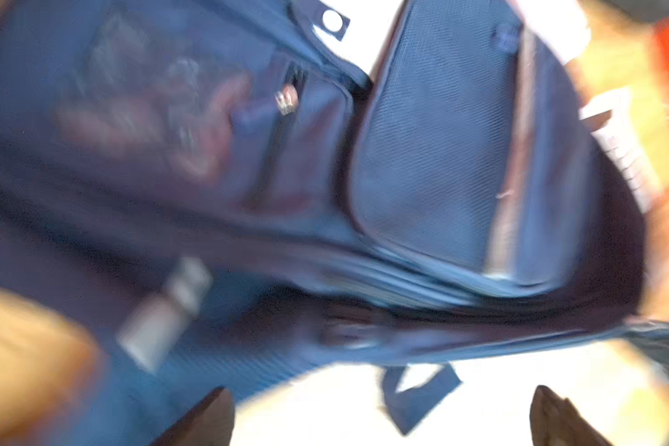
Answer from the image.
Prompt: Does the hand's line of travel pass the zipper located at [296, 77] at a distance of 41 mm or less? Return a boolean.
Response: false

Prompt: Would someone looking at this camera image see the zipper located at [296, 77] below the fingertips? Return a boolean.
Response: false

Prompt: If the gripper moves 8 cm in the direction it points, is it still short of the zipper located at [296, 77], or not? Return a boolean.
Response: true

